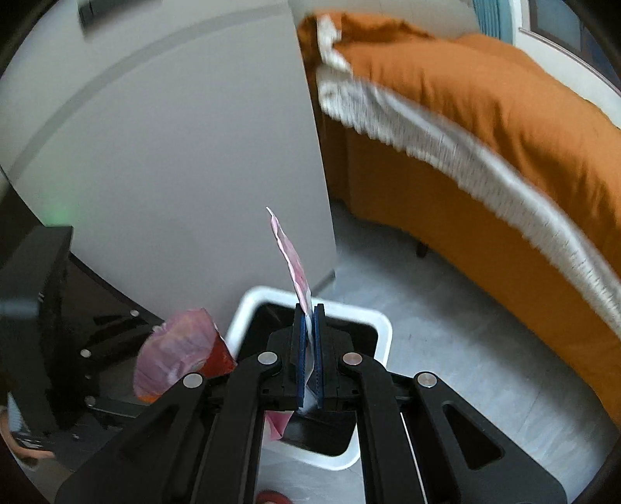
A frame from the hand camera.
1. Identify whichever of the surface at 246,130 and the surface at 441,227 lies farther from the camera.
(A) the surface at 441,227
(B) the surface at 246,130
A
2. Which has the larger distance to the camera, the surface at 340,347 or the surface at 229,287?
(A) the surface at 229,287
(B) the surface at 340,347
A
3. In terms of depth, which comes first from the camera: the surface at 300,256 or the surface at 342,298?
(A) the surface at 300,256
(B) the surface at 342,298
A
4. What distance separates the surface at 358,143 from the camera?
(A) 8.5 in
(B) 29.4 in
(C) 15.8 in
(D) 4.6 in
C
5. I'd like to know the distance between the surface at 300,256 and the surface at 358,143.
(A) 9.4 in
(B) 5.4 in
A
